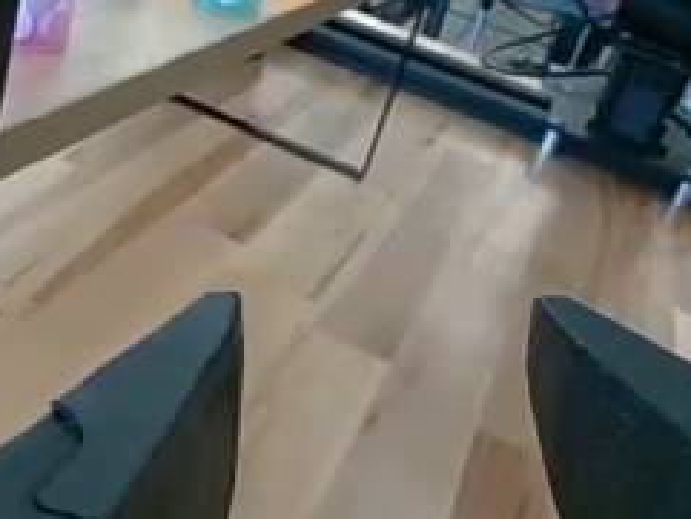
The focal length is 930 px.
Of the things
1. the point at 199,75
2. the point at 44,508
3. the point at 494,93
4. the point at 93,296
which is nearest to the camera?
the point at 44,508

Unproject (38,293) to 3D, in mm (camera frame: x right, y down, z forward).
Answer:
(-126, 14, 379)

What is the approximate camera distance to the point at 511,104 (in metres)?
0.74

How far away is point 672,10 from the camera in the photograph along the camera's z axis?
0.67 meters

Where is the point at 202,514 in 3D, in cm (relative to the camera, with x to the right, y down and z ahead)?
(-1.2, 2.2, 8.2)

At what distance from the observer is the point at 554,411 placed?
9.9cm

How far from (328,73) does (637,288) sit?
12.02 inches

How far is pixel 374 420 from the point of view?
1.231 ft

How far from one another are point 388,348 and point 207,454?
13.56 inches

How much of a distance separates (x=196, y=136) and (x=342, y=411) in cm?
24.2

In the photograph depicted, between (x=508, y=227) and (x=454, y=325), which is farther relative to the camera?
(x=508, y=227)

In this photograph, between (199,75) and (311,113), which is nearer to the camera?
(199,75)

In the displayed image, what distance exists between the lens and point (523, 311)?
490 millimetres

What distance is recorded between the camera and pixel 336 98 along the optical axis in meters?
0.69

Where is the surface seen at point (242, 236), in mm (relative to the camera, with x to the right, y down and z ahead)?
(-52, -12, 469)

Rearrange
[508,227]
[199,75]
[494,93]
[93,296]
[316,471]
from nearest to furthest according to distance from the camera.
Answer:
[199,75]
[316,471]
[93,296]
[508,227]
[494,93]

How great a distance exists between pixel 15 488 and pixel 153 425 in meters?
0.01

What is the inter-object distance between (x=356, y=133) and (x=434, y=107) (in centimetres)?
12.1

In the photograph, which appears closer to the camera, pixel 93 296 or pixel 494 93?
pixel 93 296

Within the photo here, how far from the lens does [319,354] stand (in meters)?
0.40

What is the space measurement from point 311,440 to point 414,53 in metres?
0.51

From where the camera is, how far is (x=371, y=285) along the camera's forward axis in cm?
46.6

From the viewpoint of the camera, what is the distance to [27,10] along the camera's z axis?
209mm
